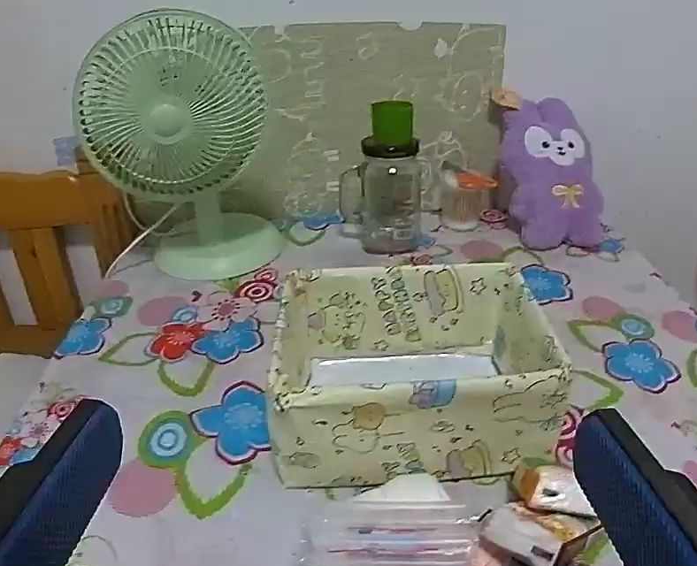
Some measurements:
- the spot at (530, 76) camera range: 72.0 centimeters.
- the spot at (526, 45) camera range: 69.8 centimeters.
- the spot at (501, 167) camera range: 72.4 centimeters.
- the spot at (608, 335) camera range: 50.8 centimeters.
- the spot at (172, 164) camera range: 53.6 centimeters.
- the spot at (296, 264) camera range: 67.3 centimeters.
